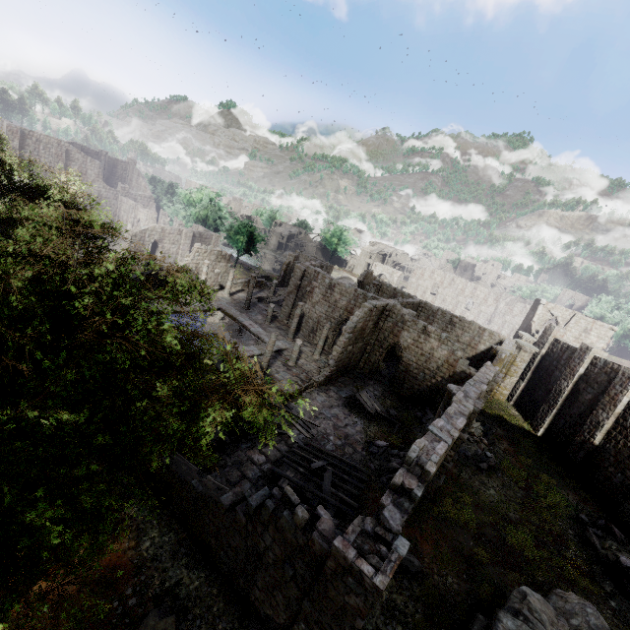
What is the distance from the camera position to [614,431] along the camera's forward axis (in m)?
21.1

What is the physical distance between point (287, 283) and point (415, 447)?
129 feet

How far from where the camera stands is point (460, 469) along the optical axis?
64.6 ft

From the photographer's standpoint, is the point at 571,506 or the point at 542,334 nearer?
the point at 571,506

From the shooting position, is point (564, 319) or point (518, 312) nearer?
point (564, 319)

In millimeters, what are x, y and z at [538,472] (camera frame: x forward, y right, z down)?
(21469, 15263, 10701)

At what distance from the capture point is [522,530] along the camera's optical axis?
16422 millimetres

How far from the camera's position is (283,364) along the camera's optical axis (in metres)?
25.8

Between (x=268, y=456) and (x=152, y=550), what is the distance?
20.4 ft

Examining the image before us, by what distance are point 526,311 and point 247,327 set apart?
187ft

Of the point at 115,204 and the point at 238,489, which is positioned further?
the point at 115,204

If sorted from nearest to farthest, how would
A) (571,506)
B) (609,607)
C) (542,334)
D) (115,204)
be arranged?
1. (609,607)
2. (571,506)
3. (542,334)
4. (115,204)

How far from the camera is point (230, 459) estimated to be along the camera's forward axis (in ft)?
50.4

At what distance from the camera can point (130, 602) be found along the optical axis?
9.70 metres

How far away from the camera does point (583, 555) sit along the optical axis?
15859 millimetres

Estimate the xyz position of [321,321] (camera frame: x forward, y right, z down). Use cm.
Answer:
(3194, 65, 65)

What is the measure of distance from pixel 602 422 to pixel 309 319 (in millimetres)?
24218

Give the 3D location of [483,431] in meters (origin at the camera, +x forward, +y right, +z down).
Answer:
(24.45, 13.11, 9.06)

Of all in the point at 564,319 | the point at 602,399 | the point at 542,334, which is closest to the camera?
the point at 602,399

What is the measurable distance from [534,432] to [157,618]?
29.5 m

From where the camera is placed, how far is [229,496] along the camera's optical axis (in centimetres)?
1087

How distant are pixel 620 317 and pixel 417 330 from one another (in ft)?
216

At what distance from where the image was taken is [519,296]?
70.6 meters
